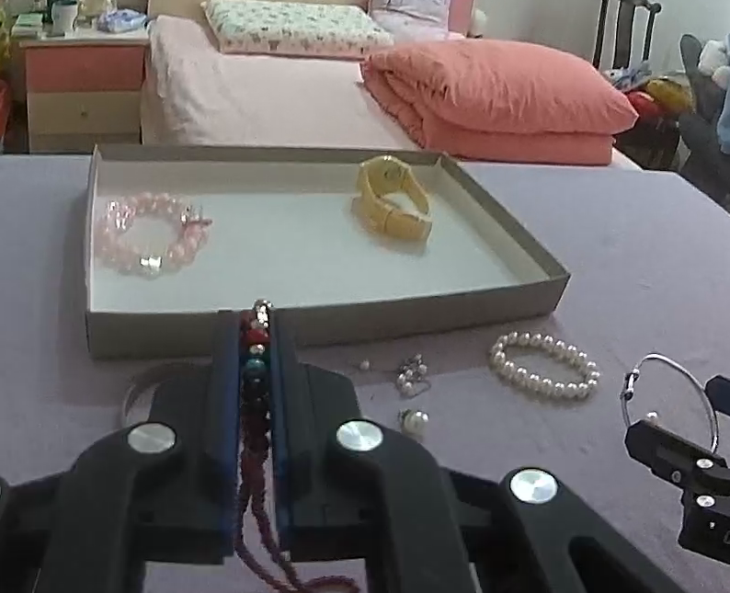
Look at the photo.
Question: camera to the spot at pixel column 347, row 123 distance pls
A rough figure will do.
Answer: Around 5 feet.

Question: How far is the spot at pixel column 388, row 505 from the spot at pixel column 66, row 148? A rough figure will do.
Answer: Around 7 feet.

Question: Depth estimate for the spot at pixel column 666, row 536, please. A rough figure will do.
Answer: Around 1 foot.

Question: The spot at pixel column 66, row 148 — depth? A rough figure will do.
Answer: Around 6 feet.

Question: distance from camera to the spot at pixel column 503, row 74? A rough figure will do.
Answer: Around 4 feet.

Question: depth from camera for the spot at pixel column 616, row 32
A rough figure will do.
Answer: Around 8 feet.

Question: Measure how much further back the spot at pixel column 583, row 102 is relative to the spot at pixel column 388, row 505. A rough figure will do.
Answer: Around 4 feet.

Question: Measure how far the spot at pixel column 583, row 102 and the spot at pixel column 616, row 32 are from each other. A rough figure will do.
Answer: Around 5 feet.

